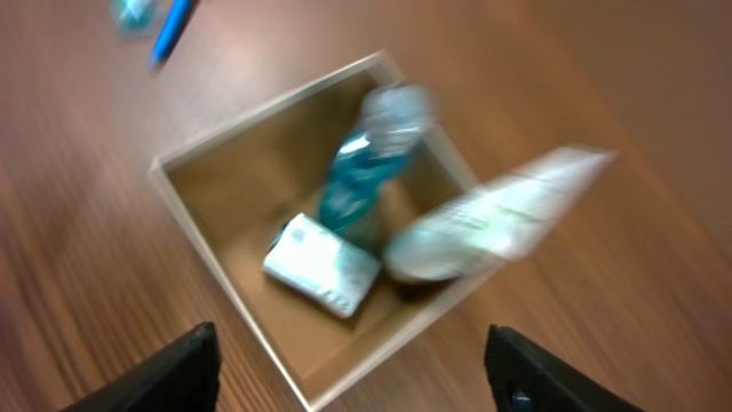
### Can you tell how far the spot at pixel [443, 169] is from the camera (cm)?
29.8

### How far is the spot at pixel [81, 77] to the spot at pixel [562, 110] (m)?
0.514

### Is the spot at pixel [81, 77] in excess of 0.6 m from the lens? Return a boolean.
false

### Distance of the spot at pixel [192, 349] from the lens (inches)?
3.1

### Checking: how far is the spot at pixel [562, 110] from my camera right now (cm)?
45.1

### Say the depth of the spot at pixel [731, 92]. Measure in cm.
53.0

